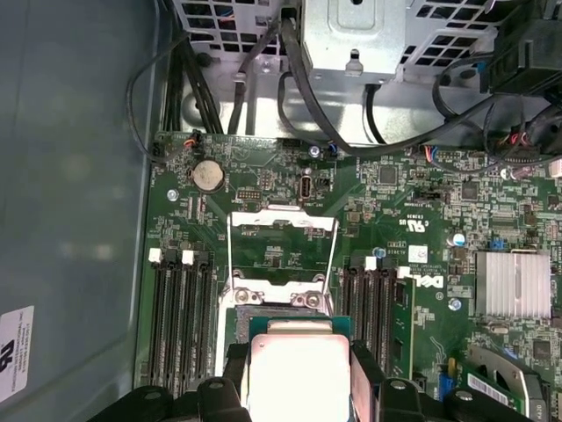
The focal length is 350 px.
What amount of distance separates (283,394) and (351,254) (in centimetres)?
11.3

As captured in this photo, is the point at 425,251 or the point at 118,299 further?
the point at 425,251

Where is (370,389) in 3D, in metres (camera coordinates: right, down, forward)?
(0.030, 0.058, 0.114)

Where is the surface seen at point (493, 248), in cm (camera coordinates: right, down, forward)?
(14.6, 2.3, 23.5)

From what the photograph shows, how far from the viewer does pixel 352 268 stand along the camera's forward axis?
0.725 ft

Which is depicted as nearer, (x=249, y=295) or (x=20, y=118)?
(x=20, y=118)

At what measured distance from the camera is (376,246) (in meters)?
0.237

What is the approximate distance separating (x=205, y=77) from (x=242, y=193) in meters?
0.097

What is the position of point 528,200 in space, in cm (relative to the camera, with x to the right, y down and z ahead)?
(17.5, -1.0, 24.2)

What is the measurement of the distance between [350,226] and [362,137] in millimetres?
69

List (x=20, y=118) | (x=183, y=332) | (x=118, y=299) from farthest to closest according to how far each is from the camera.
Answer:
(x=183, y=332) → (x=118, y=299) → (x=20, y=118)

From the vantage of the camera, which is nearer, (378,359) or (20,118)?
(20,118)

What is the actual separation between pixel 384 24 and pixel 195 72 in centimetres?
14.0

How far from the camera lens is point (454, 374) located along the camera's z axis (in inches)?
8.61

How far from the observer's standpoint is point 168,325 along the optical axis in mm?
226

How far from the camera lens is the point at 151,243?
23.3 cm

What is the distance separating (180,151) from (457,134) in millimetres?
199

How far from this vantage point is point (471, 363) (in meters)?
0.207

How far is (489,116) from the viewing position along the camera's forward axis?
235 millimetres

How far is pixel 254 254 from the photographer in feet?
0.769

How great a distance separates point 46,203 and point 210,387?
0.093m

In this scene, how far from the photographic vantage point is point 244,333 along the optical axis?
0.226 metres

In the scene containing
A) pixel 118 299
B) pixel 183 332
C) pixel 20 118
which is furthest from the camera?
pixel 183 332
